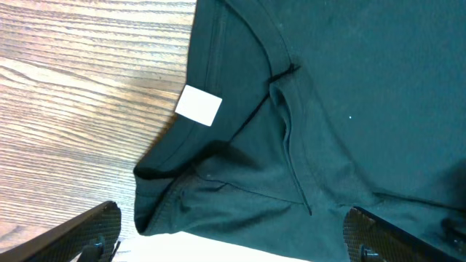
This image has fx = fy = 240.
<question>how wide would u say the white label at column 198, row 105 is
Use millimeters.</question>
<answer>approx. 36 millimeters</answer>
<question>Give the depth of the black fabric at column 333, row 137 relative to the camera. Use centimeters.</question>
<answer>approx. 24 centimeters</answer>
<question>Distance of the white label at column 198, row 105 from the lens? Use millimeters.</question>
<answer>approx. 217 millimeters</answer>
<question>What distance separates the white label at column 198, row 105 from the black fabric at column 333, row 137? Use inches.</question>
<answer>approx. 5 inches</answer>
